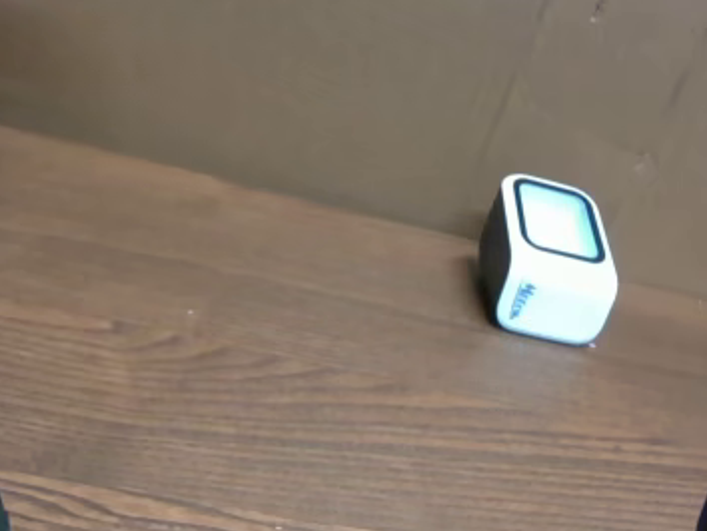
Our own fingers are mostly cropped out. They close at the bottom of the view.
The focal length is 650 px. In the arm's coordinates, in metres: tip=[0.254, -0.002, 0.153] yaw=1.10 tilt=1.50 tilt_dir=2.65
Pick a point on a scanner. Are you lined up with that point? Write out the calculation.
Scanner: pixel (558, 262)
Where the gripper would land if it went straight down: below the image
Gap right in the image ≈ 0.195 m
Gap up in the image ≈ 0.366 m
Image right, in the arm's axes = (cos(yaw), sin(yaw)) = (cos(1.10), sin(1.10)) = (0.454, 0.891)
Image up, in the arm's axes = (-sin(yaw), cos(yaw)) = (-0.891, 0.454)
Move = gap right × image right + gap up × image up = 0.195 × (0.454, 0.891) + 0.366 × (-0.891, 0.454) = (-0.238, 0.340) m
New position = tip + move = (0.254, -0.002) + (-0.238, 0.340) = (0.016, 0.338) m
Distance to move = √((-0.238)² + 0.340²) = 0.415 m
Lined up (within 0.02 m)? 0.415 ≥ 0.02, so no
